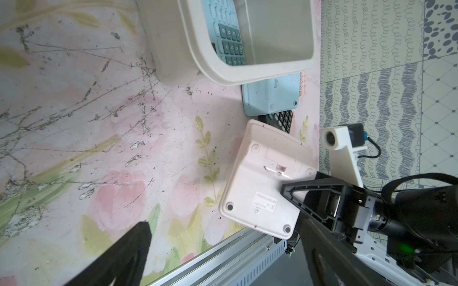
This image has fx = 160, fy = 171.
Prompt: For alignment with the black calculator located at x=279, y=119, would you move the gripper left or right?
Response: right

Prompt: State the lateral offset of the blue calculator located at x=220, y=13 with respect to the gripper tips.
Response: 9 millimeters to the left

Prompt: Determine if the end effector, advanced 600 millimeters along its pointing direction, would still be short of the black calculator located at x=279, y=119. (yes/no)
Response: no

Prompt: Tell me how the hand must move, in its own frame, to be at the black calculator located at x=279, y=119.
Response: 134 millimeters to the right; 54 millimeters down; 320 millimeters forward

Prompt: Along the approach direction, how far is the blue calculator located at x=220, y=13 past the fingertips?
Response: approximately 237 millimeters

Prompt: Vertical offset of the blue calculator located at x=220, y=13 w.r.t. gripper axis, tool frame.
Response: 138 millimeters up

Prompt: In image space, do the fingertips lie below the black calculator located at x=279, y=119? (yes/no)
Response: yes

